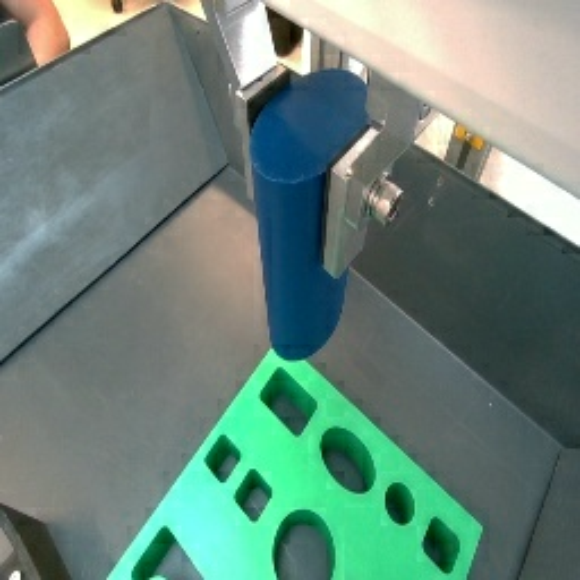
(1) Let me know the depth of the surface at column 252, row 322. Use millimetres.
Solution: Approximately 455 mm.
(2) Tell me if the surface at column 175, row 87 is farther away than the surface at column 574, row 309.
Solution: Yes.
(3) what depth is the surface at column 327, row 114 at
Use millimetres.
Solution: Approximately 123 mm.
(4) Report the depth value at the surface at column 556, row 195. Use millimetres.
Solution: Approximately 546 mm.
